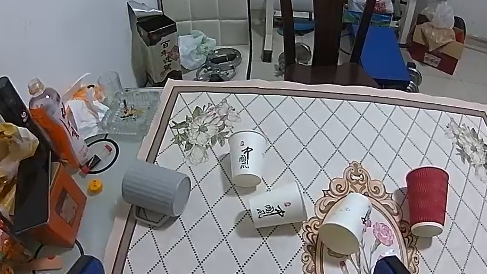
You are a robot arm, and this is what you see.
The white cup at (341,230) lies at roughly 47.0cm from the camera.
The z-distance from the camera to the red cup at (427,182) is 49.8cm.
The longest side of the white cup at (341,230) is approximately 10.2cm.
